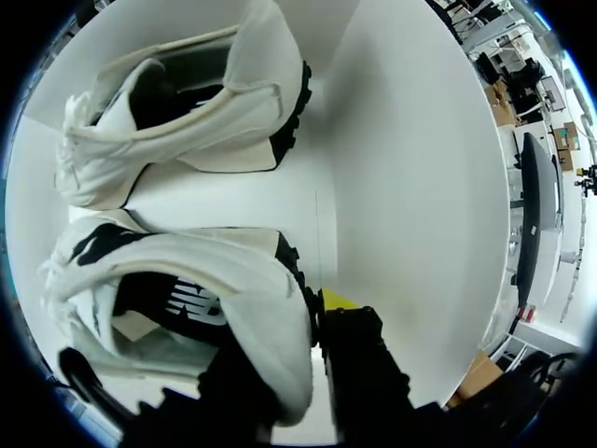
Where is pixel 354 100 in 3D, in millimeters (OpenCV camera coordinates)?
(34, -82, 117)

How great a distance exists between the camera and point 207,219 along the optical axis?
0.15 meters

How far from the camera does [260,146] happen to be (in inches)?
5.08

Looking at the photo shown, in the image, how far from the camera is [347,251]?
152mm

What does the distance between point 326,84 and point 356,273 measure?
170 mm

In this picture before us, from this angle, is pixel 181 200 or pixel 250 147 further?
pixel 181 200

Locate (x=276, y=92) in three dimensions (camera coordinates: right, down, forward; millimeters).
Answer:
(-13, -59, 78)

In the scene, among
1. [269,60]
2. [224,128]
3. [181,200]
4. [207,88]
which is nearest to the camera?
[269,60]

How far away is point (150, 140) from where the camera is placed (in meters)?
0.07

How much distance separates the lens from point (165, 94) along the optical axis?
0.10 metres

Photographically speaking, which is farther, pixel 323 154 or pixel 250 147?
pixel 323 154

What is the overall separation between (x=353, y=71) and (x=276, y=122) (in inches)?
2.78

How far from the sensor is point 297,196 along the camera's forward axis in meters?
0.16

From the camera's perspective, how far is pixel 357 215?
13.3cm

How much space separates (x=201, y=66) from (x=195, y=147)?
2.71 inches

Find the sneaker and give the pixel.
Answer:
(187, 281)

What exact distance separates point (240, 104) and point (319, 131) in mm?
102

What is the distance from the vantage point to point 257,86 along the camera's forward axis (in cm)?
6.8
